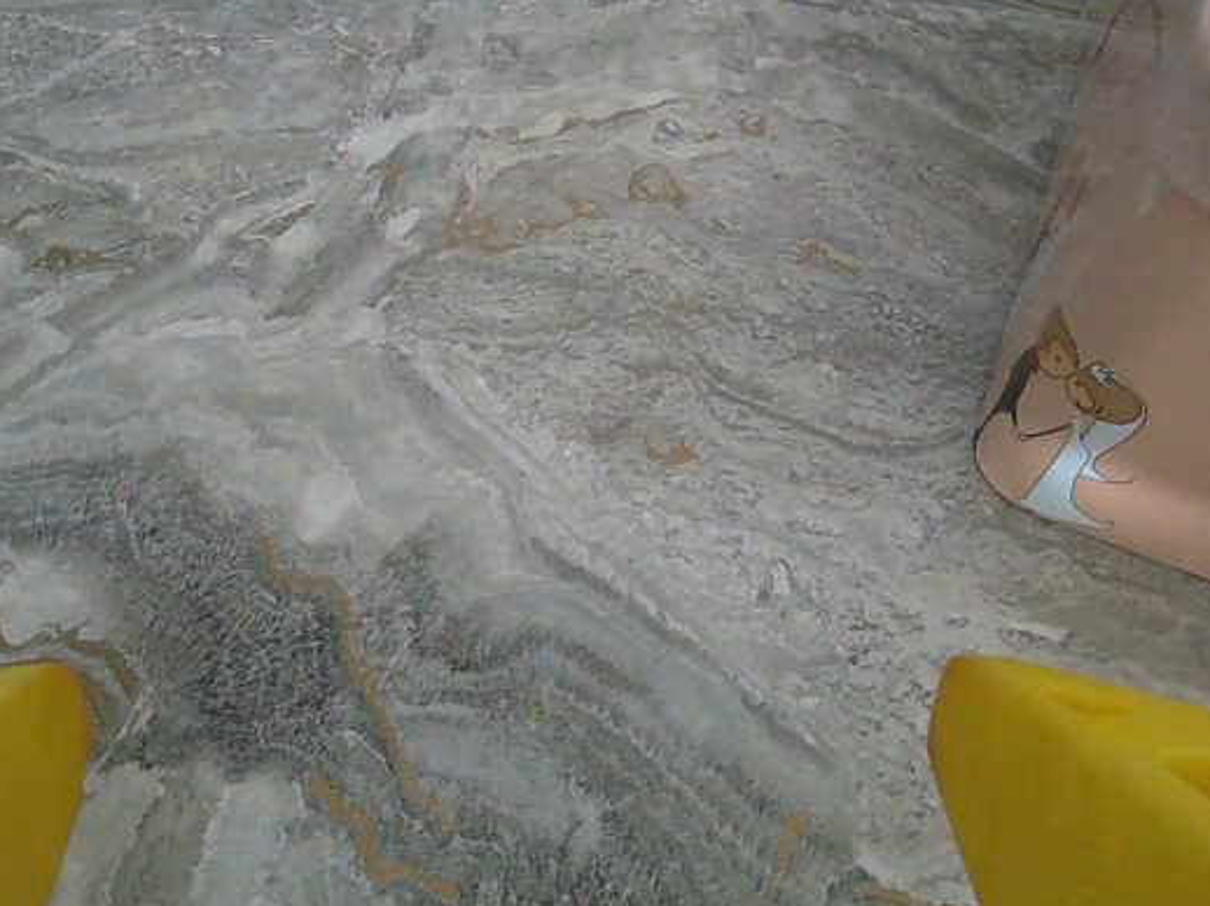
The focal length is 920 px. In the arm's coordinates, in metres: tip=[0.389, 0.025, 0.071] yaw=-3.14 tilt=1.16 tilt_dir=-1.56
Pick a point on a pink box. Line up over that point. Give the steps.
Pink box: pixel (1134, 346)
Going straight down, the gripper lands at: (497, 843)
Offset right in the image ≈ 0.089 m
Offset up in the image ≈ 0.053 m
Image right, in the arm's axes = (cos(yaw), sin(yaw)) = (cos(-3.14), sin(-3.14)) = (-1.000, -0.002)
Image up, in the arm's axes = (-sin(yaw), cos(yaw)) = (0.002, -1.000)
Move = offset right * image right + offset up * image up = 0.089 * (-1.000, -0.002) + 0.053 * (0.002, -1.000) = (-0.089, -0.053) m
Target = tip + move = (0.389, 0.025) + (-0.089, -0.053) = (0.300, -0.028) m
Distance to move = sqrt((-0.089)^2 + (-0.053)^2) = 0.104 m
Lined up before moving (within 0.02 m)? 0.104 >= 0.02, so no
